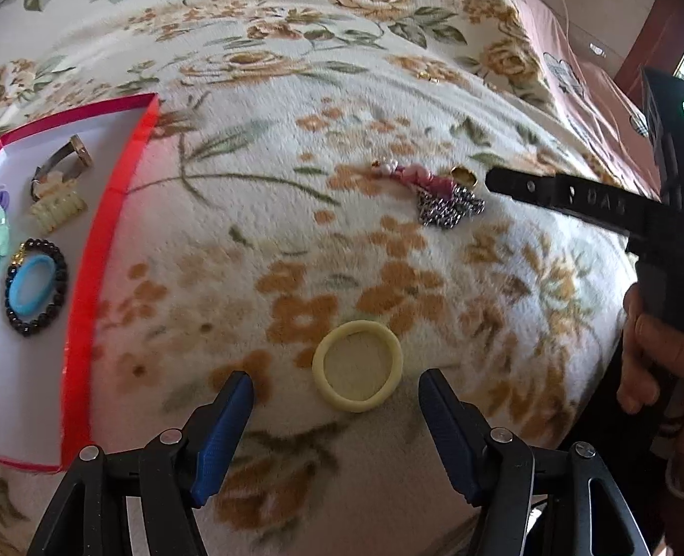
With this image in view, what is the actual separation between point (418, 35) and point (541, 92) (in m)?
0.273

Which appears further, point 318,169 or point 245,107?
point 245,107

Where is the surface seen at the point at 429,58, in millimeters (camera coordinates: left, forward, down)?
(-152, 422, -386)

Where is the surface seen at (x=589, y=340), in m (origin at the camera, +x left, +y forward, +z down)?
(-0.176, 0.163, 0.041)

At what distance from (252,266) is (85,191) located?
150mm

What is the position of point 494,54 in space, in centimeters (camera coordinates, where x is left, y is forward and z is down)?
(-32.0, 46.1, -47.6)

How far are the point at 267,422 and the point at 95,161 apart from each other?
0.232 metres

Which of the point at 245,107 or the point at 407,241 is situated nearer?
the point at 407,241

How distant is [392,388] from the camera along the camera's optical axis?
4.67 inches

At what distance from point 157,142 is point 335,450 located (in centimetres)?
24.7

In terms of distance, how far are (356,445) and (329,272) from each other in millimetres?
82

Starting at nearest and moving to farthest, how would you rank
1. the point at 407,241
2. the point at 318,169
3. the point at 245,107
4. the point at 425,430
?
1. the point at 425,430
2. the point at 407,241
3. the point at 318,169
4. the point at 245,107

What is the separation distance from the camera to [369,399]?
4.54 inches

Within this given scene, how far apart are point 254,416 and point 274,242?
8.7 centimetres

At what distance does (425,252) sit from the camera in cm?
16.9

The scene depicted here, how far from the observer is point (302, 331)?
0.434 feet

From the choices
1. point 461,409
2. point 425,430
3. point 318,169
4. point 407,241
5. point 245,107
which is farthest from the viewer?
point 245,107

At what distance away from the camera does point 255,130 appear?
0.214 m

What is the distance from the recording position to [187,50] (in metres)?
0.286

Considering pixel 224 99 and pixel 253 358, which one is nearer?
pixel 253 358

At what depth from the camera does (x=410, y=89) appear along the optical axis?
0.298 metres

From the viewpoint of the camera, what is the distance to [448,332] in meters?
0.141

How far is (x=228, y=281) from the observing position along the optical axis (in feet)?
0.462
